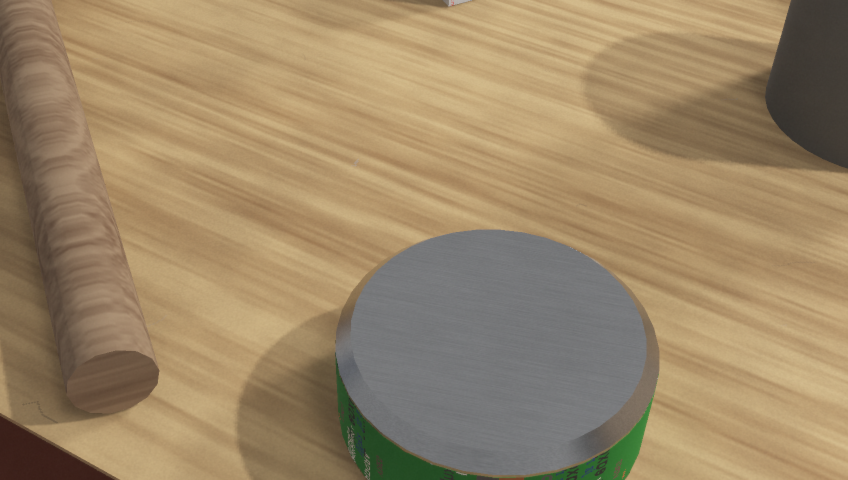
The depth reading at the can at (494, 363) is 278 mm.
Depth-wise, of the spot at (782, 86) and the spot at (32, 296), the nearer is the spot at (32, 296).
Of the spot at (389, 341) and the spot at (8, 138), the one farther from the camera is the spot at (8, 138).
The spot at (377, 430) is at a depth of 268 mm.
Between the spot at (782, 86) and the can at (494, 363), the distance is 191 mm.
